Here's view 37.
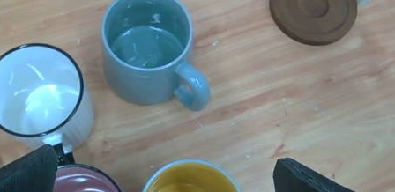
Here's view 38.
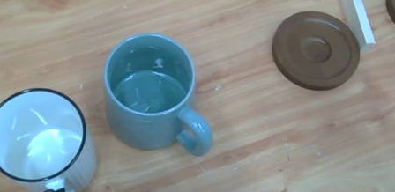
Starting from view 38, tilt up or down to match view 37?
Down.
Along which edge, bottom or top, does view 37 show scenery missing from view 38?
Bottom.
